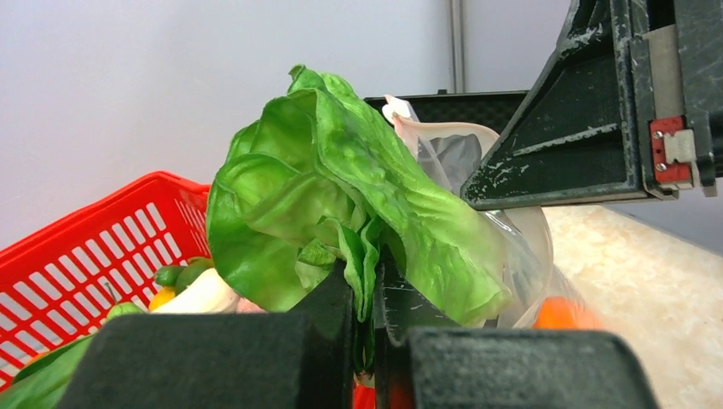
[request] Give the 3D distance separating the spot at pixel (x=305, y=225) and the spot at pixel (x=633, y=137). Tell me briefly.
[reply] ~0.115 metres
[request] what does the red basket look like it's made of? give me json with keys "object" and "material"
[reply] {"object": "red basket", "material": "plastic"}
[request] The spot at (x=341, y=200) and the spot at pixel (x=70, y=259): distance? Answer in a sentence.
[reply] They're about 0.470 metres apart.
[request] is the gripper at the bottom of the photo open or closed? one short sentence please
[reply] it's closed, or very nearly, with its fingers pinched together.
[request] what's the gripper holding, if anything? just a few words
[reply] a green leafy vegetable
